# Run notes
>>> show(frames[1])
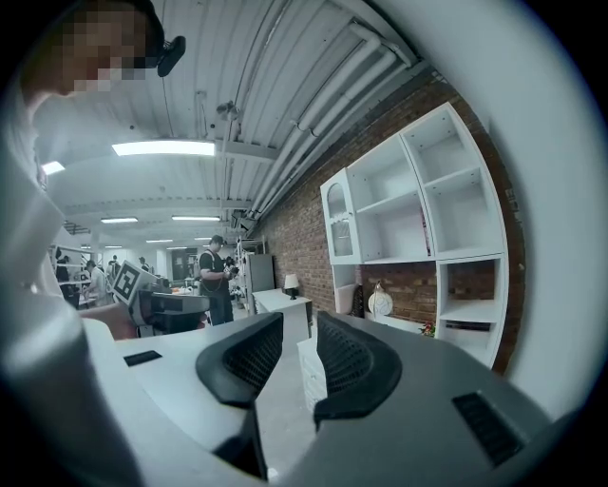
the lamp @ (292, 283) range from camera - 2.1 m.
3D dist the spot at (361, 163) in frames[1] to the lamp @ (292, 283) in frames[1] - 1.7 m.
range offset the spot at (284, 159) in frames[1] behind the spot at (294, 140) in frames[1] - 0.3 m.
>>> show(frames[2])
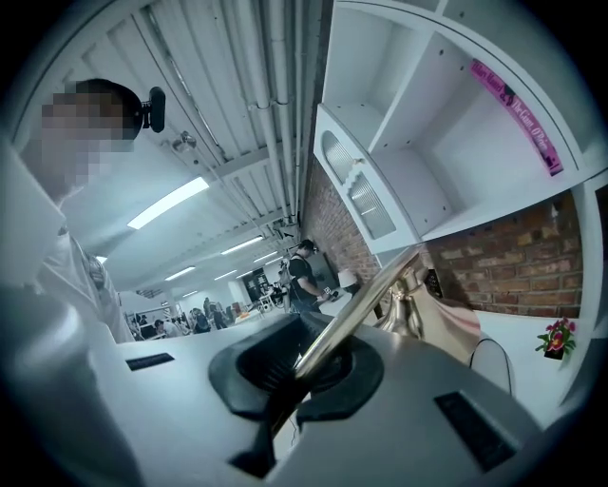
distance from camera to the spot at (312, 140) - 1.4 m.
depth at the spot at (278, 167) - 1.6 m.
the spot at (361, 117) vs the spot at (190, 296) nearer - The spot at (361, 117).
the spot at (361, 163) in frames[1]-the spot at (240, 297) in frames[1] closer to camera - The spot at (361, 163) in frames[1].
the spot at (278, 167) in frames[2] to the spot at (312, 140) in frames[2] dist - 0.5 m.
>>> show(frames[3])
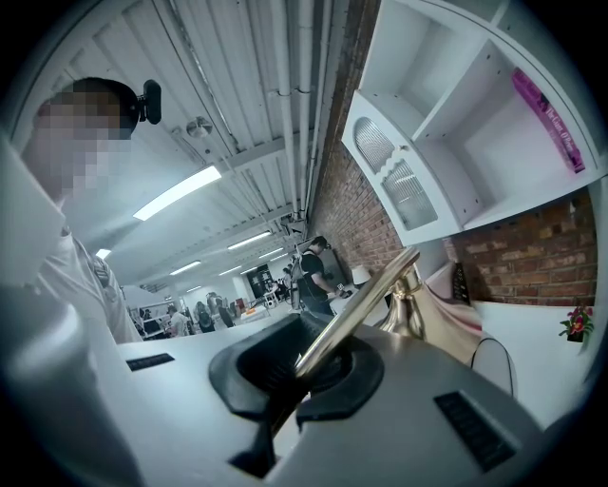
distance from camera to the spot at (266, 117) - 1.3 m.
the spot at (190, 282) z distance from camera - 3.4 m.
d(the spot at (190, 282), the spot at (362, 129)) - 4.7 m.
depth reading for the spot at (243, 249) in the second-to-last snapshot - 3.5 m.
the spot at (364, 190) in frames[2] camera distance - 0.5 m.
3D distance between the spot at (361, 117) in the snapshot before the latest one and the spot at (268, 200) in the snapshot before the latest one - 2.8 m.
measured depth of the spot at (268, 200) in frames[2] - 3.0 m.
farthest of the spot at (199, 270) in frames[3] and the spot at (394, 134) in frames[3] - The spot at (199, 270) in frames[3].
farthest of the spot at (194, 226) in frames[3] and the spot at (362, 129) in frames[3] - The spot at (194, 226) in frames[3].
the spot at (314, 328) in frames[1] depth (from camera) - 1.8 m.
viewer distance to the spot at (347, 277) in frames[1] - 1.1 m.
